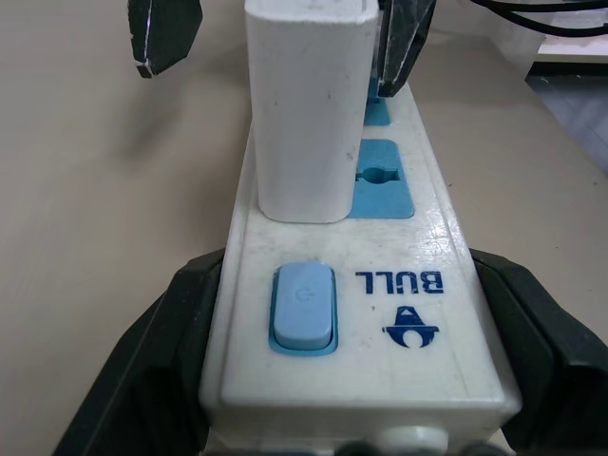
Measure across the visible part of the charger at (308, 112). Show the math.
True size ~ 2.3 cm
Edge pixels: (252, 112), (364, 112)
Size in the image = 364 - 252 = 112 px
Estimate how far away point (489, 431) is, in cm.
6.9
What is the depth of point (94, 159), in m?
0.152
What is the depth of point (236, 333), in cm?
7.0
